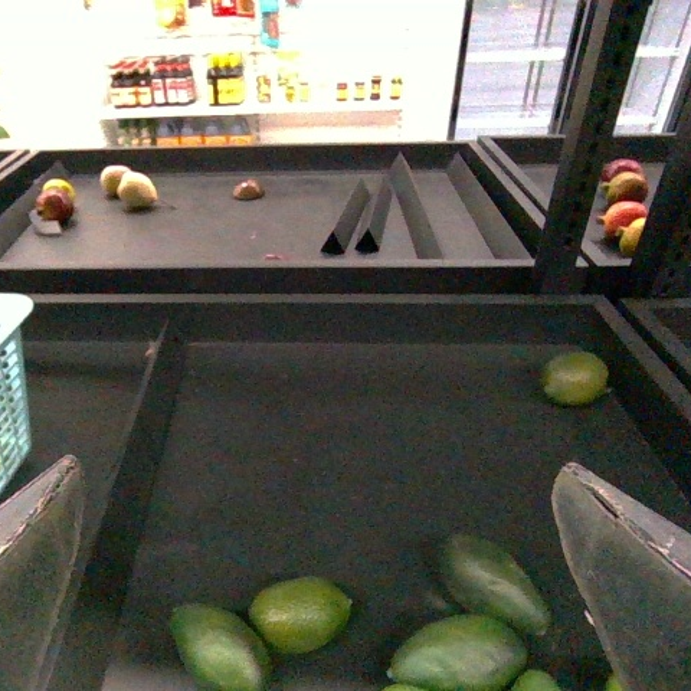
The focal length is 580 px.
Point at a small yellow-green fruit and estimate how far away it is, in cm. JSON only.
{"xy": [573, 377], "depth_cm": 71.6}
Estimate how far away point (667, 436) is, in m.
0.641
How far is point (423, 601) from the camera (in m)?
0.510
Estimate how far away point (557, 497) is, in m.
0.099
